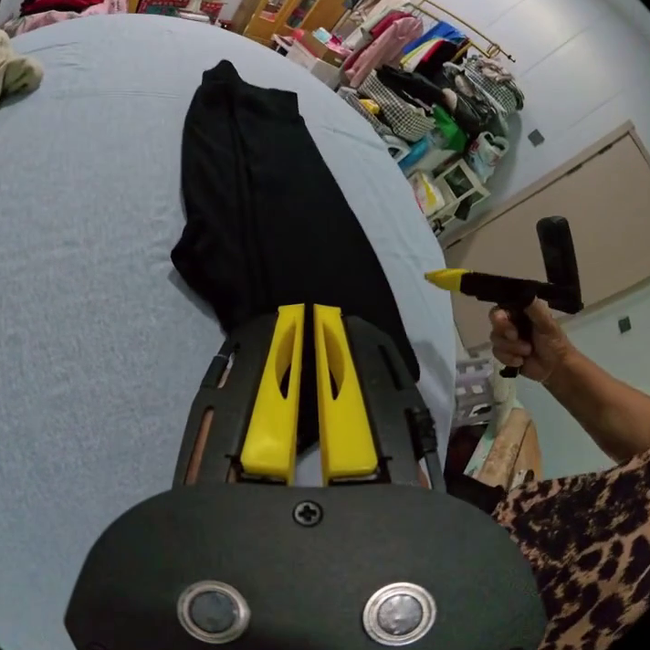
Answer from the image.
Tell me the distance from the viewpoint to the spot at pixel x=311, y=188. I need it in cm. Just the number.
30.6
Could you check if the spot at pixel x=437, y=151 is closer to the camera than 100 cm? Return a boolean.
false
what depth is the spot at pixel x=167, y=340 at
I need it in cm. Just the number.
17.5
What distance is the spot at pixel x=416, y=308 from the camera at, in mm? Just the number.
378
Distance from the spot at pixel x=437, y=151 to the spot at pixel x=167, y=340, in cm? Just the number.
189.4
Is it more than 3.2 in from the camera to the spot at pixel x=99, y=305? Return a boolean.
true
